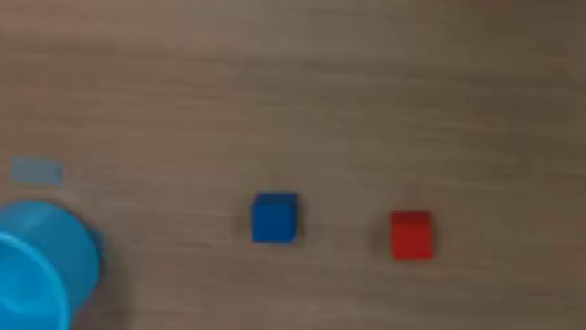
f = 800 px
What's the depth of the red cube near [409, 226] in this frame, in cm?
Answer:
~51.3cm
How wide does the hand have to open to take the dark-blue cube near [272, 213], in cm?
Answer:
~2.8cm
In the real world, how wide is the red cube near [409, 226], in cm?
Answer:
~2.6cm
